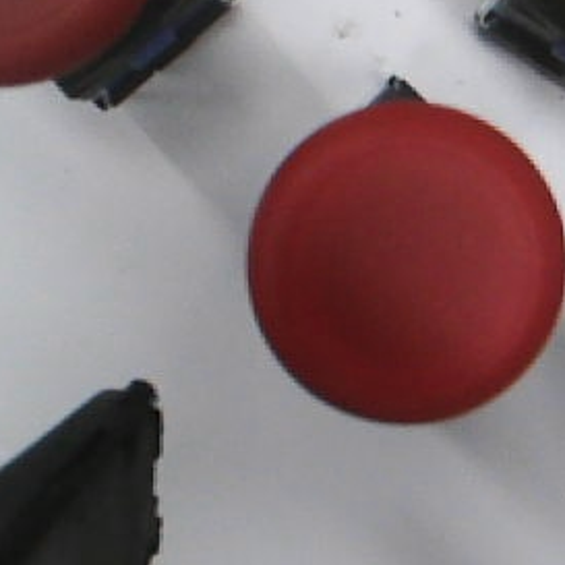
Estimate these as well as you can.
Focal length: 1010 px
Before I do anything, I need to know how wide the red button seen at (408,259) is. 3.7 centimetres.
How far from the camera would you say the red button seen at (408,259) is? 11.8 centimetres.
